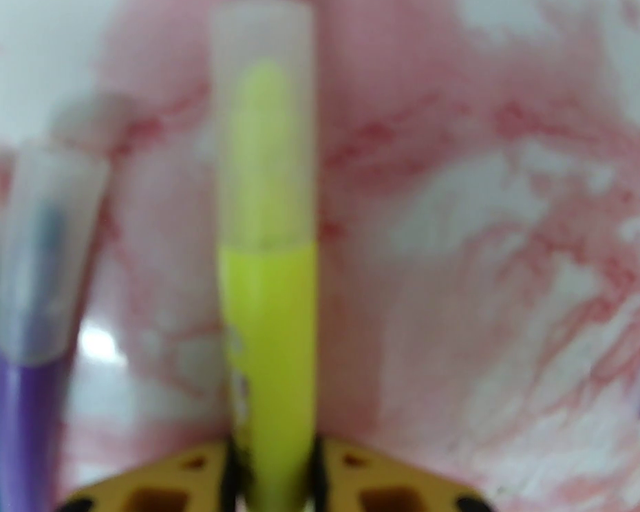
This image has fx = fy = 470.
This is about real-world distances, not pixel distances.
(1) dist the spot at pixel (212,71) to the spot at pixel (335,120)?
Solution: 2.1 cm
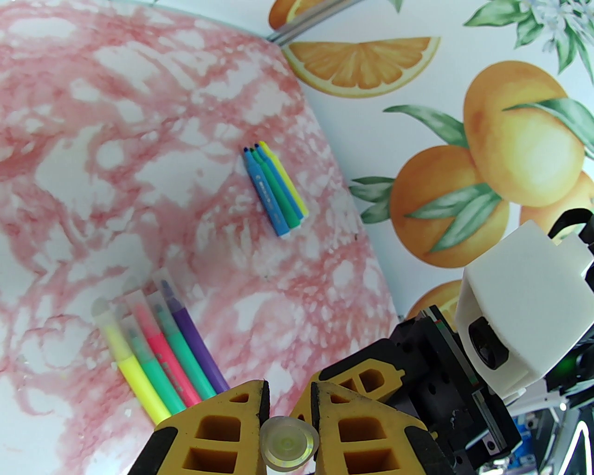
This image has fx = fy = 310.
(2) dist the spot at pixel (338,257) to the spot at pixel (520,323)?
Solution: 44.5 cm
